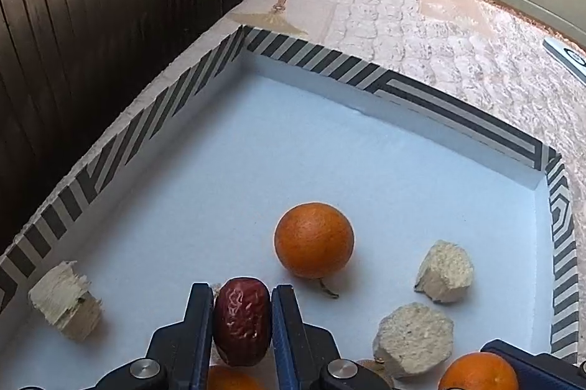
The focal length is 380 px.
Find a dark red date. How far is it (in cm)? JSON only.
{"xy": [242, 312], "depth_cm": 11.4}
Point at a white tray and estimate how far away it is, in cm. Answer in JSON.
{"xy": [180, 203], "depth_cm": 18.7}
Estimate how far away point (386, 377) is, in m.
0.125
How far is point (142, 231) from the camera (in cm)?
17.7
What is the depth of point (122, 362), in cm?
14.0
